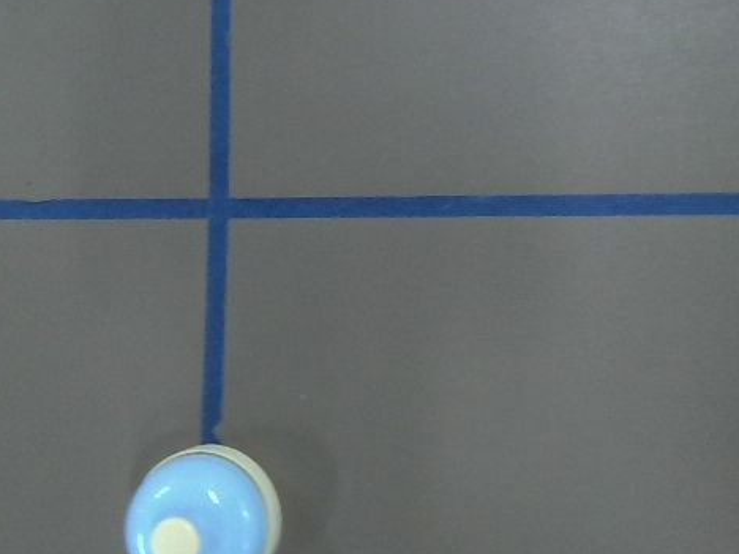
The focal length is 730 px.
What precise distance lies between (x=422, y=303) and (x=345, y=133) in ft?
0.29

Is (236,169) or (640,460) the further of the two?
(236,169)

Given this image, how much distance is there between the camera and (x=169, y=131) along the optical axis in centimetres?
35.1

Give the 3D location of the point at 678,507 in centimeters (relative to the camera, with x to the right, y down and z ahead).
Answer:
(12.9, 9.6, 30.9)

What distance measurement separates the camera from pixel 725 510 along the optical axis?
1.005 ft

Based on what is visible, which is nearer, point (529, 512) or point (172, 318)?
point (529, 512)

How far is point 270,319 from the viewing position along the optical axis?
33.9 centimetres

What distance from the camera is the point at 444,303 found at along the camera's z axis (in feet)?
1.08

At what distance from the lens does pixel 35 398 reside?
13.79 inches

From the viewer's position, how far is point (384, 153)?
0.34 m

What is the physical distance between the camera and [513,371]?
32.2cm

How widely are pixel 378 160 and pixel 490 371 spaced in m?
0.11

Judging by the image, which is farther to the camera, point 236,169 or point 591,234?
point 236,169

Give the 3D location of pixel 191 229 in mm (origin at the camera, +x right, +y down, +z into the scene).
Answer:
(-85, -23, 347)

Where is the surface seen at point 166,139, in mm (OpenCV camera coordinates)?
(-99, -67, 351)

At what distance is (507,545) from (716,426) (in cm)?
10.1

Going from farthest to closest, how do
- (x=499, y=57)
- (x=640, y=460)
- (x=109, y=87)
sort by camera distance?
1. (x=109, y=87)
2. (x=499, y=57)
3. (x=640, y=460)

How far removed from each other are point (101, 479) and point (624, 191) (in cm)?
27.3

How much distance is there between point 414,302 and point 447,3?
0.463ft

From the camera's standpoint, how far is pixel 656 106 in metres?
0.32

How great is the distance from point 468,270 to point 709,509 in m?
0.14

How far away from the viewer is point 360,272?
13.17 inches

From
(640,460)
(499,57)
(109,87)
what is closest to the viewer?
(640,460)
